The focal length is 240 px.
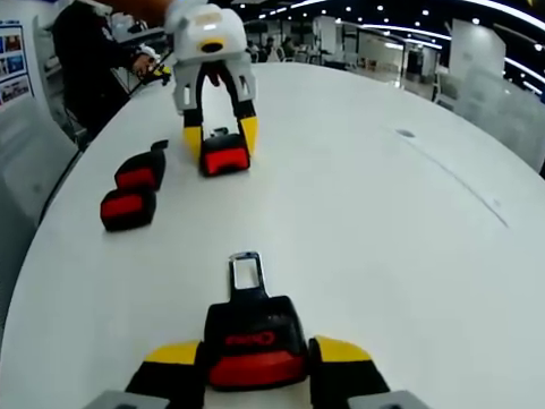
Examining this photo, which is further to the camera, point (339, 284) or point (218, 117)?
point (218, 117)

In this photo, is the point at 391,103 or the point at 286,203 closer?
the point at 286,203

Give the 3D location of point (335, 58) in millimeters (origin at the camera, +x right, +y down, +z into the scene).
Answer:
(1639, -3684, 5026)

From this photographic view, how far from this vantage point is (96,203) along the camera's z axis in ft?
0.744

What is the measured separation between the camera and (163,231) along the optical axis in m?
0.188

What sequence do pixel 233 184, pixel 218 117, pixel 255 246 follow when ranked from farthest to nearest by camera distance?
pixel 218 117 > pixel 233 184 > pixel 255 246

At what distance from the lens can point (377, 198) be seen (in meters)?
0.224

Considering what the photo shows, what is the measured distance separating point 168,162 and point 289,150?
0.519 ft

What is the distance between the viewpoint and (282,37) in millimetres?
5087

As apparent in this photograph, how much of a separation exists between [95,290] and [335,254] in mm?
186

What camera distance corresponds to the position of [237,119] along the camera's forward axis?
10.65 inches

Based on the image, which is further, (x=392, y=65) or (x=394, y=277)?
(x=392, y=65)

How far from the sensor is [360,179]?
9.86 inches

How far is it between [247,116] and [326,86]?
1.908ft

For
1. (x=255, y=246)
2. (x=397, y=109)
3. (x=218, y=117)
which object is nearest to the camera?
(x=255, y=246)

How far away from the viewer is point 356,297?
0.461 feet

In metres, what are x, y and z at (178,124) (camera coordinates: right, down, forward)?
(-0.178, -0.162, 0.423)

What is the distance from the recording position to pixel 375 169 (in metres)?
0.271

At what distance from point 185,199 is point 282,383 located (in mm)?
185

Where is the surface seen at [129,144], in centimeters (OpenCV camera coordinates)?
(-25.0, -11.6, 36.4)

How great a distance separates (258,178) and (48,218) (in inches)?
11.15

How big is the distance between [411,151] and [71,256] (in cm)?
46.2

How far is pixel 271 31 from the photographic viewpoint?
5.147 meters
